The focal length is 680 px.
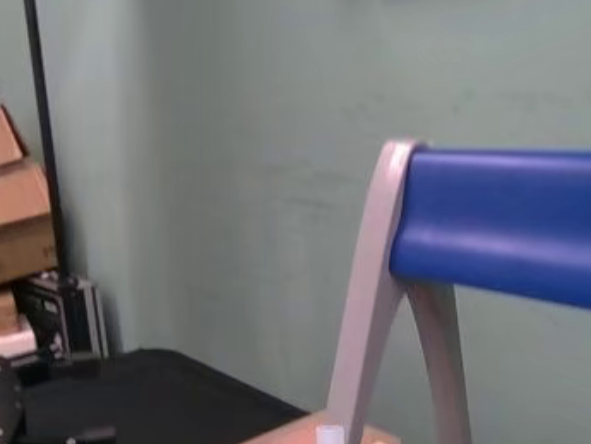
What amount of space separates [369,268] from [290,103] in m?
0.708

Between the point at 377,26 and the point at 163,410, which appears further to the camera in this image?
the point at 377,26

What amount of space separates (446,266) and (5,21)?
6.627ft

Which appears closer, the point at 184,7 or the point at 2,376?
the point at 2,376

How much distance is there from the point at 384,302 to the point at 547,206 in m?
0.103

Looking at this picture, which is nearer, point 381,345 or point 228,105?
point 381,345

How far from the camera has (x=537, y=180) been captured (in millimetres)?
311

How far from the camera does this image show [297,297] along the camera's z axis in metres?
1.105

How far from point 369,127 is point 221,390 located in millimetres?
409

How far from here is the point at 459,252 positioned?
33.6 cm

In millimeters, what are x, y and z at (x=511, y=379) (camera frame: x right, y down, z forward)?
(257, 188, 791)

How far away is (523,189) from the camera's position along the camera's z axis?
31.6cm

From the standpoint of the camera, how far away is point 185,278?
4.559 ft

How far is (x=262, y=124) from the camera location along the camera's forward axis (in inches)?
43.63

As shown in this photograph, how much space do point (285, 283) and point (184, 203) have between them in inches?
13.04

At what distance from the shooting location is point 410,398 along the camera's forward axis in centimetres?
93.1

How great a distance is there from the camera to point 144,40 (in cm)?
136.6

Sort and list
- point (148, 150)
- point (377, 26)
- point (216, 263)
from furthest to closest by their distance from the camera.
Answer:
point (148, 150)
point (216, 263)
point (377, 26)

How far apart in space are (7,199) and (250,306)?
843 millimetres

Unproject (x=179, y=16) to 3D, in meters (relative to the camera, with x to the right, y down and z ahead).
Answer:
(-0.211, -0.370, 1.254)

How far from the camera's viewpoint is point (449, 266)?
33.8cm

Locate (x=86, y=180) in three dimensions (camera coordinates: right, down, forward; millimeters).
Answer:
(-529, -102, 1716)

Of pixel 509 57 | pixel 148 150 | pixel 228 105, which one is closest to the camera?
pixel 509 57
